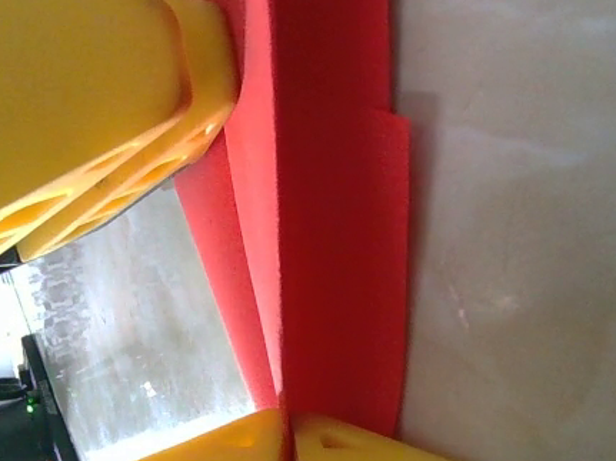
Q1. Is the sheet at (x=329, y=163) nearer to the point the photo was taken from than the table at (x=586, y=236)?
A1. No.

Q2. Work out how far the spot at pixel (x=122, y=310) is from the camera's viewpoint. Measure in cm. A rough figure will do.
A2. About 22 cm.

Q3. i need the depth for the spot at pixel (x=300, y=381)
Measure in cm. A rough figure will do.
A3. About 9 cm.

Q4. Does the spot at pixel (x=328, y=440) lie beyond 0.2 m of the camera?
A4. No.

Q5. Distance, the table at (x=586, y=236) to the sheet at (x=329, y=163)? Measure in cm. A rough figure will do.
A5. About 3 cm.

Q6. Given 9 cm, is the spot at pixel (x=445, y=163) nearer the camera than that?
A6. Yes.

